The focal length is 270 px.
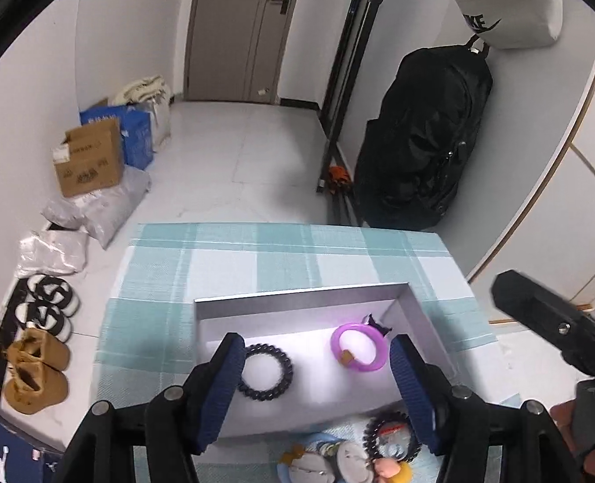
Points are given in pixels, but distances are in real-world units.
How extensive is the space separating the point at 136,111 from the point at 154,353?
1267 millimetres

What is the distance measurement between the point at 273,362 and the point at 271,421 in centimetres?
5.3

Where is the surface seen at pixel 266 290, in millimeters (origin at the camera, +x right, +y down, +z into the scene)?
(-31, 49, 272)

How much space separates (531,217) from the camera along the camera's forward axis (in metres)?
0.354

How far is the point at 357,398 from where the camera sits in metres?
0.196

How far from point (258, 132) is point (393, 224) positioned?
4.635 ft

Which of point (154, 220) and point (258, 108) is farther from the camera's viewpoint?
point (258, 108)

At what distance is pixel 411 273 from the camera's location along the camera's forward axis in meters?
0.323

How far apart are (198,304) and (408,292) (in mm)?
174

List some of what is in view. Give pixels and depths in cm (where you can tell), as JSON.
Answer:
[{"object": "black coil hair tie", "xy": [266, 372]}, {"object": "grey tray", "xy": [299, 300], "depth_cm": 20.7}]

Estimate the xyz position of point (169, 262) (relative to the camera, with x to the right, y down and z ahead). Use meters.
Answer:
(-0.141, 0.020, 0.274)

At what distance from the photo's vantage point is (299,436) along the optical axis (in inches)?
6.60

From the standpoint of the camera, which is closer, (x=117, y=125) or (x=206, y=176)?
(x=117, y=125)

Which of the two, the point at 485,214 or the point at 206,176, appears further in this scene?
the point at 206,176

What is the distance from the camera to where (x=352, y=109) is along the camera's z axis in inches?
50.19

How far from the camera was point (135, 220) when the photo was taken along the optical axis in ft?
3.009

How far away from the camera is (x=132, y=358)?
0.615 feet

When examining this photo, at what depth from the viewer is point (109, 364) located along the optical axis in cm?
17.6
